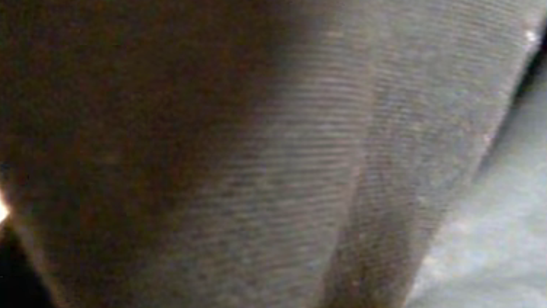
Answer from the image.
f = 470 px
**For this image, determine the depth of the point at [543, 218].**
211 millimetres.

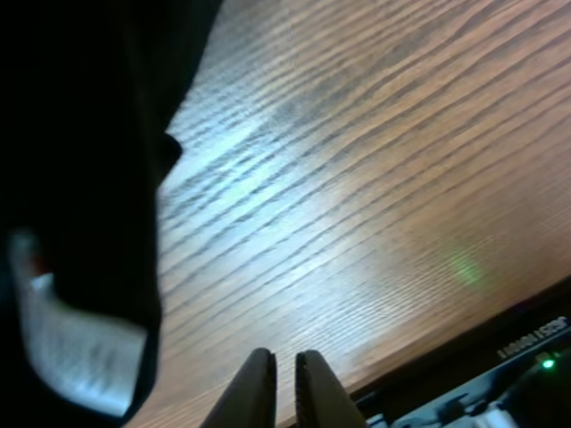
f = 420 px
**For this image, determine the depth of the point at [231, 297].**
177 millimetres.

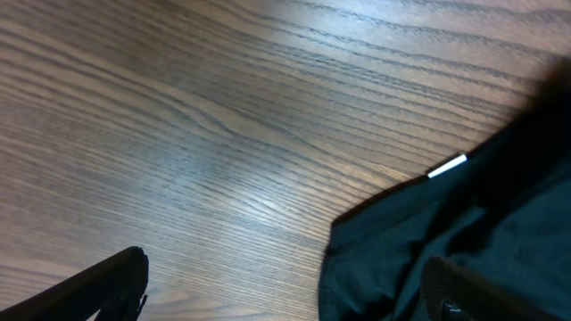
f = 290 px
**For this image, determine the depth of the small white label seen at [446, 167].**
192 millimetres.

